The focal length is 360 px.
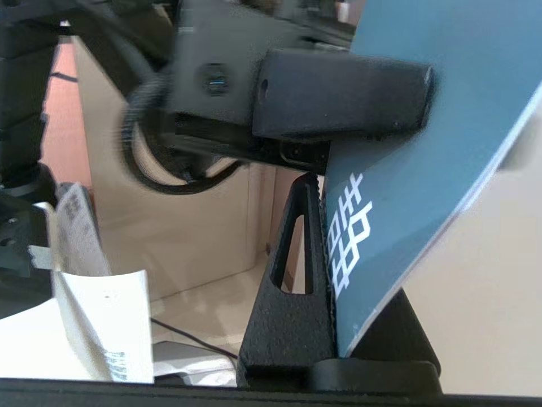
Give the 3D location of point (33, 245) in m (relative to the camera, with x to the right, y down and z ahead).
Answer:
(-0.169, 0.030, 0.262)

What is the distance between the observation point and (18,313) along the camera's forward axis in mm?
238

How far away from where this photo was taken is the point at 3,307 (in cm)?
22.8

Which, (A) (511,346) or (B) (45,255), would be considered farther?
(A) (511,346)

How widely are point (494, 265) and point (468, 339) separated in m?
0.130

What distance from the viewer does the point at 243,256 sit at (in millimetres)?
1195

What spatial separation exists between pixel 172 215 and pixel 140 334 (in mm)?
702

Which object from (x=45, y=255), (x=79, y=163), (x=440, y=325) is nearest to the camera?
(x=45, y=255)

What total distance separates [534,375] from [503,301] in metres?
0.092

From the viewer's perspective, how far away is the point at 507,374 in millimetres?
428

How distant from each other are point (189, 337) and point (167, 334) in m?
0.061

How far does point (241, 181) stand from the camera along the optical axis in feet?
3.304

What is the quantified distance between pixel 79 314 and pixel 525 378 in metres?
0.476

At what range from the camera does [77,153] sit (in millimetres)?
805

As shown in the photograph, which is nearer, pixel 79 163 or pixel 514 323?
pixel 514 323

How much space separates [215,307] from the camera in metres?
1.120

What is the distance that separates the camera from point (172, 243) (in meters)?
1.022

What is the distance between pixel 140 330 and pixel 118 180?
2.022ft

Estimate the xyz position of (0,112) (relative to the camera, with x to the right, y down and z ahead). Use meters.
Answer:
(-0.265, -0.089, 0.362)

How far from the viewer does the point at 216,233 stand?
3.536ft

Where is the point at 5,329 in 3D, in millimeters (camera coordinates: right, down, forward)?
(-174, 83, 242)

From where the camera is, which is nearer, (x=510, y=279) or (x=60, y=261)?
(x=60, y=261)

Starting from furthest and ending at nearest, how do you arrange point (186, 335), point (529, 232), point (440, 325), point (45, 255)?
1. point (186, 335)
2. point (440, 325)
3. point (529, 232)
4. point (45, 255)
